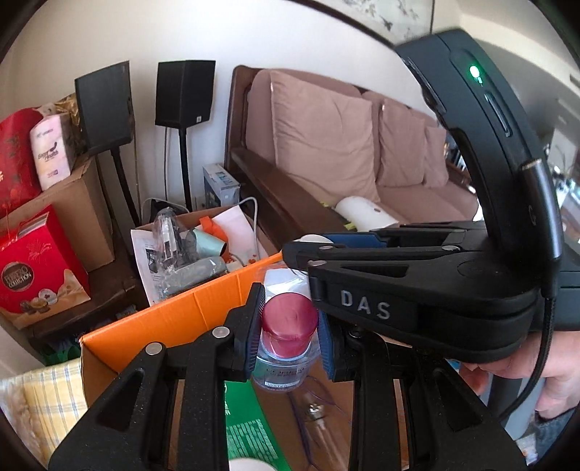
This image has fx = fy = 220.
[INFO] distance camera to the pink-red cap at (288, 322): 4 inches
[INFO] camera-to-surface at (299, 92) distance: 27 inches
[INFO] farther item, the surface at (408, 141) vs the surface at (359, 323): the surface at (408, 141)
[INFO] nearer of the surface at (315, 366) and the surface at (359, 409): the surface at (359, 409)
[INFO] the surface at (177, 140) camera depth: 28 inches
[INFO] distance from camera to the surface at (282, 297): 4 inches
[INFO] measured distance the surface at (177, 140) to the pink-red cap at (288, 322): 33 inches
